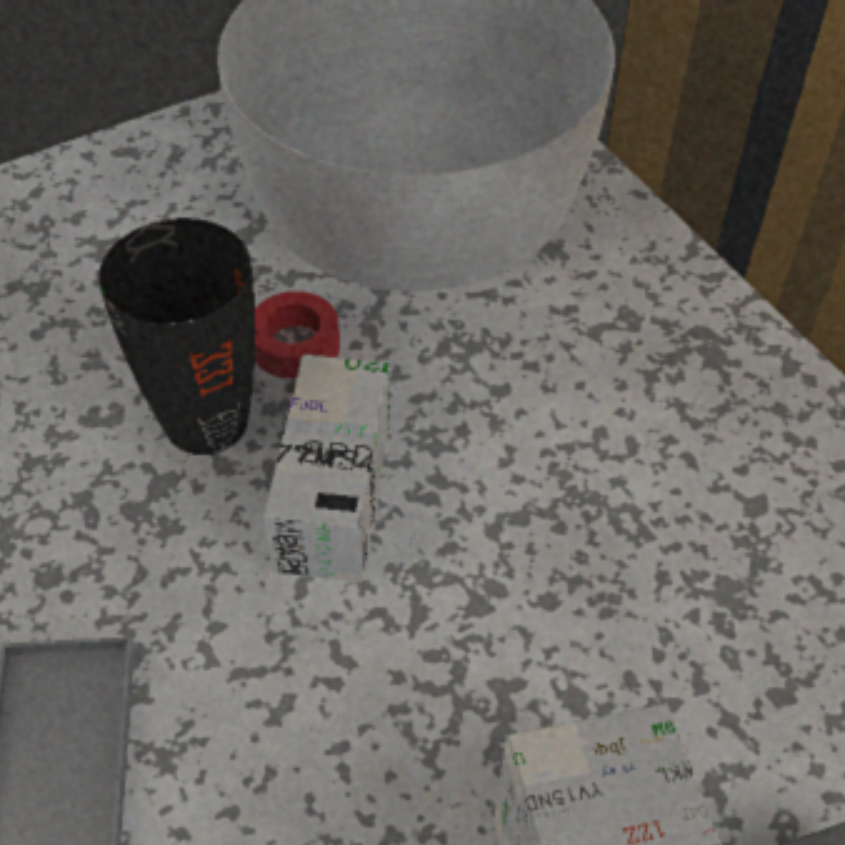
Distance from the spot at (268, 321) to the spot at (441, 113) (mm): 236 millimetres
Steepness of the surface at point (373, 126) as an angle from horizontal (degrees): 0°
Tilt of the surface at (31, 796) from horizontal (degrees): 0°
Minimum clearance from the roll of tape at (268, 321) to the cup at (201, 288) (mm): 21 millimetres
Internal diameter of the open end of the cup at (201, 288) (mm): 73 millimetres
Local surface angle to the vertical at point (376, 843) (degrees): 90°
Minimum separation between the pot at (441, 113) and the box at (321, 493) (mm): 92 millimetres
